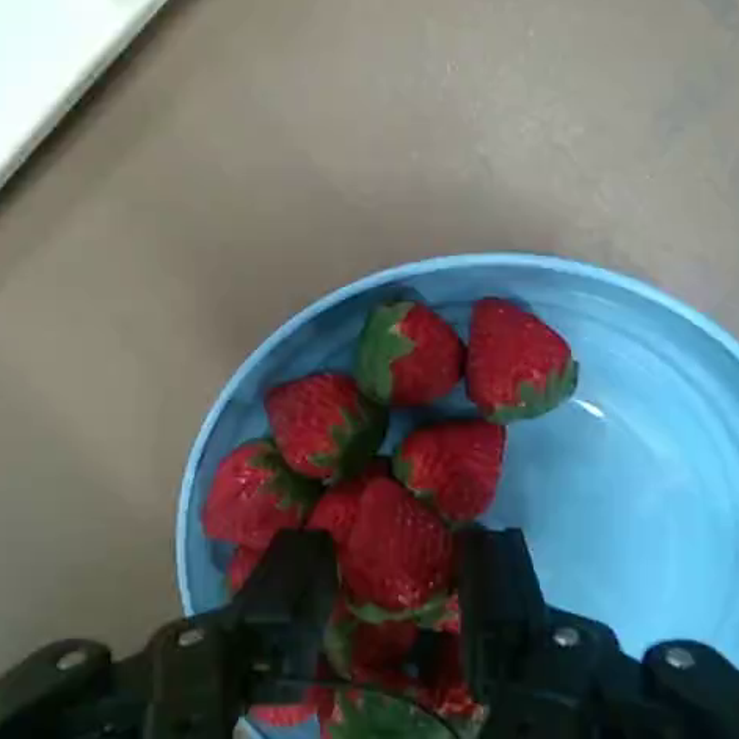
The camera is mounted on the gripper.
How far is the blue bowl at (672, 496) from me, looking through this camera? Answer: 19.1 cm
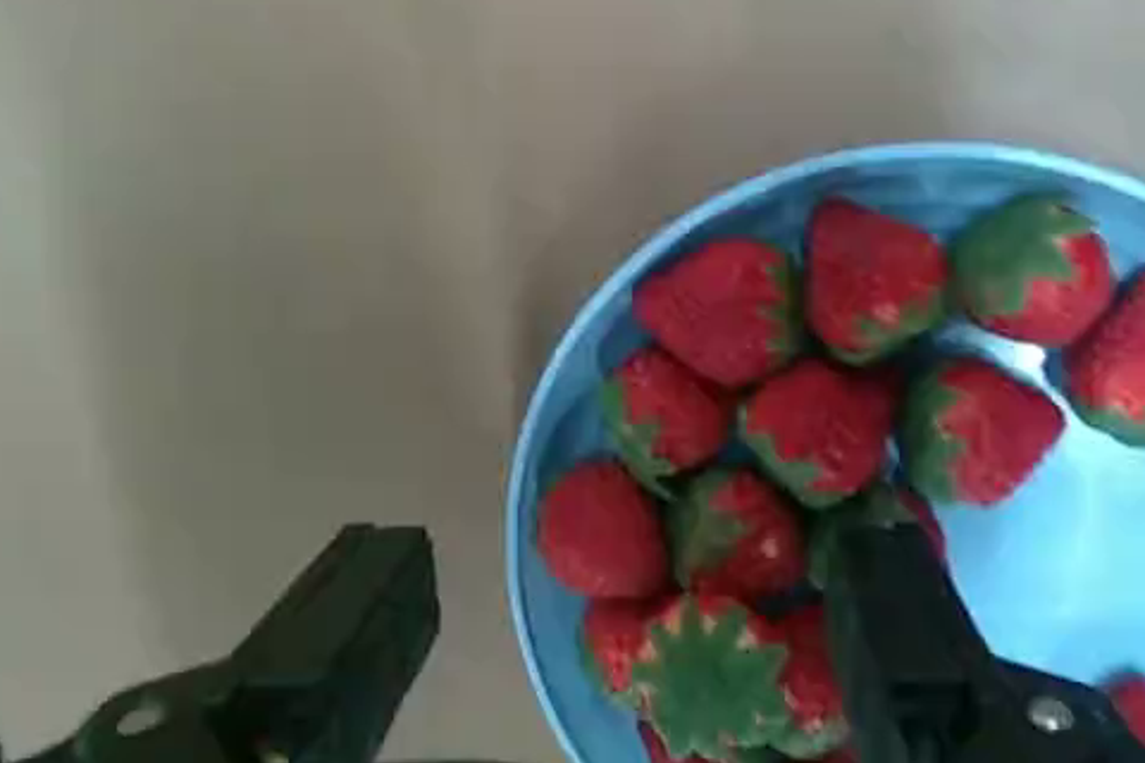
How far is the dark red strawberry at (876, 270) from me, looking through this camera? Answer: 18.8 cm
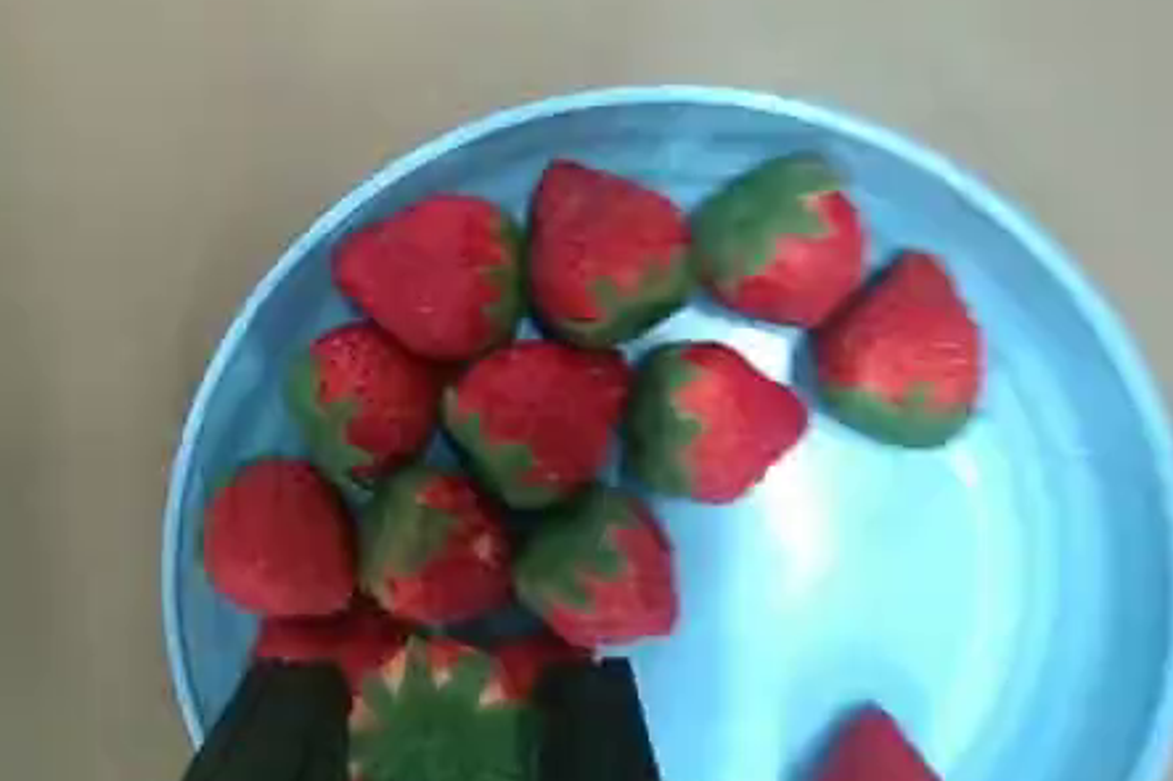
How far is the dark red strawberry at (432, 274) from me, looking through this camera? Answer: 18.9 cm
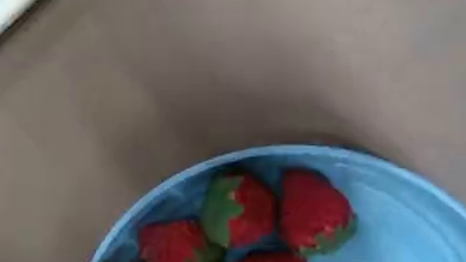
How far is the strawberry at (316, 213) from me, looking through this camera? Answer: 18.2 cm
